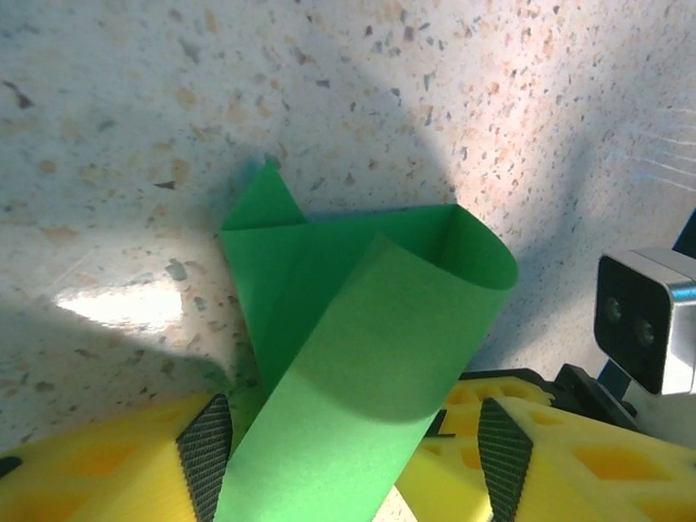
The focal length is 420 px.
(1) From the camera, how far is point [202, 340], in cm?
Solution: around 8.7 centimetres
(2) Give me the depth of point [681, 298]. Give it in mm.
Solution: around 129 millimetres
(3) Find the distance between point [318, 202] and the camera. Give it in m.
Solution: around 0.092 metres
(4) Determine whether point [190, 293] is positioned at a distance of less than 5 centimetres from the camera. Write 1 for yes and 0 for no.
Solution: 0
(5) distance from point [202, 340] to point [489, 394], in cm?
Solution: around 12.8 centimetres
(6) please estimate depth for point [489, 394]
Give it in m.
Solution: around 0.172 metres
